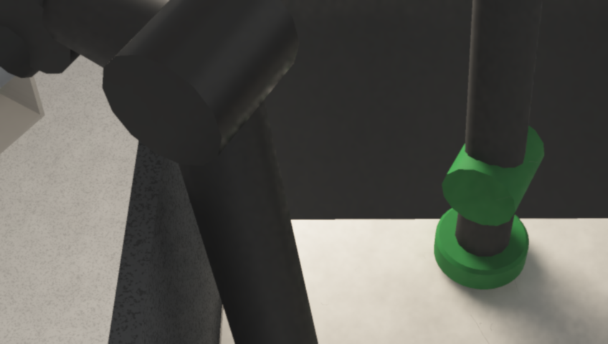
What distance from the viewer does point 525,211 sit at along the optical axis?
1744 millimetres

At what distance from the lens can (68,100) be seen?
2437mm

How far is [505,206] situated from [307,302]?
326 mm

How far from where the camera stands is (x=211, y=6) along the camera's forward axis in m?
0.66

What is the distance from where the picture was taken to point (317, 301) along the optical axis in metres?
1.20

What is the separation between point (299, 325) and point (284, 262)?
7.5 centimetres

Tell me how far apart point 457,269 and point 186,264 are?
384 mm

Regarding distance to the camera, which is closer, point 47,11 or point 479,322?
point 47,11

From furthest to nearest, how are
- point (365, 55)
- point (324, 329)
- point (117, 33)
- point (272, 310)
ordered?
point (365, 55) → point (324, 329) → point (272, 310) → point (117, 33)

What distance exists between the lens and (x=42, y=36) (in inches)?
34.44

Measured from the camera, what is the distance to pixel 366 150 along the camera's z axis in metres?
1.64

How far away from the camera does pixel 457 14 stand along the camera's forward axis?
1437 millimetres

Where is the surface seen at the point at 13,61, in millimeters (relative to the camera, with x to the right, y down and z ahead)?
(-243, -93, 905)

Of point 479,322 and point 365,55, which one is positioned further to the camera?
point 365,55

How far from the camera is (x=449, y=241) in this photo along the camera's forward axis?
121.0cm

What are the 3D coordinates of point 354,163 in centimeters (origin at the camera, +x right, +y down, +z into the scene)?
(7.8, -1.4, 166.1)

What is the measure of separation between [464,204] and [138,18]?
51.9 centimetres

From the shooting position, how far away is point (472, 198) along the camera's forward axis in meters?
1.11

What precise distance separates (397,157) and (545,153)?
0.736 feet

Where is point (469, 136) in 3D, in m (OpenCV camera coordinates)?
(0.166, -0.035, 1.079)

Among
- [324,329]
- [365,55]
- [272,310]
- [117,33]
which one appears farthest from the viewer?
[365,55]

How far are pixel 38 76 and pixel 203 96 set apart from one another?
76.94 inches

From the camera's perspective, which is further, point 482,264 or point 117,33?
point 482,264
